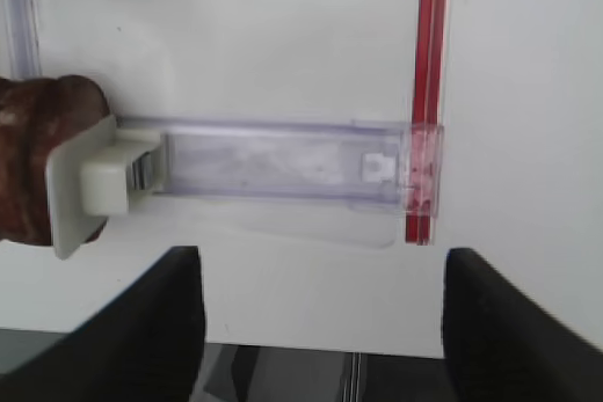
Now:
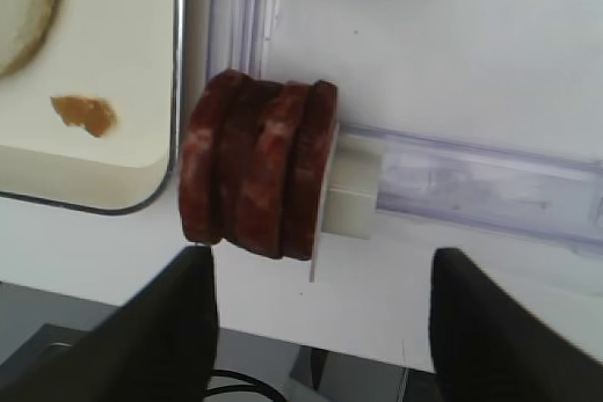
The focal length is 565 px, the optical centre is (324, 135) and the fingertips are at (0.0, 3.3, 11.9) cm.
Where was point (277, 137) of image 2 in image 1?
[3, 126]
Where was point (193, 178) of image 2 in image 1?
out of view
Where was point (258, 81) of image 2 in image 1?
[12, 82]
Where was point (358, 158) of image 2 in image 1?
[125, 145]
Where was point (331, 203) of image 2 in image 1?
[82, 185]
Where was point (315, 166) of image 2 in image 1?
[46, 149]
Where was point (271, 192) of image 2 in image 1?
[1, 177]
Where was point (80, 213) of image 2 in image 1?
out of view
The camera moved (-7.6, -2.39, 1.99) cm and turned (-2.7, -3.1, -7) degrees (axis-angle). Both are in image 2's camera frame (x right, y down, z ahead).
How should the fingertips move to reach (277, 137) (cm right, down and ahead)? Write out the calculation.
In image 1: (3, 126)
Lens distortion: small
Without the rotation = (3, 126) rotated by (2.7, 3.1, 7) degrees = (46, 64)
Shift in x = 46 - 277 = -231 px
Pixels from centre = 46 - 324 = -278 px
Depth = (focal length * move right - pixels from centre * move ahead) / shift = (565 * (-7.6) - (-278) * 1.99) / (-231) = (-4294 - (-553.22)) / (-231) = -3740.78 / (-231) = 16.2 cm
Right of the camera = (x - centre x) * depth / focal length = (277 - 324) * 16.2 / 565 = -1.3 cm
Down from the camera = (y - centre y) * depth / focal length = (137 - 135) * 16.2 / 565 = 0.1 cm
From the fingertips = (right, down, depth) - fingertips = (-1.3, 0.1, 16.2) - (0.0, 3.3, 11.9) = (-1.3, -3.2, 4.3) cm
Between the fingers? no
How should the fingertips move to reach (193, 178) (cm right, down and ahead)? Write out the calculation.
In image 1: out of view, so can't triangulate
Estimated depth ~ 17.2 cm
Right of the camera = (x - centre x) * depth / focal length = (193 - 324) * 17.2 / 565 = -4.0 cm
Down from the camera = (y - centre y) * depth / focal length = (178 - 135) * 17.2 / 565 = 1.3 cm
From the fingertips = (right, down, depth) - fingertips = (-4.0, 1.3, 17.2) - (0.0, 3.3, 11.9) = (-4.0, -2.0, 5.3) cm
Between the fingers? no
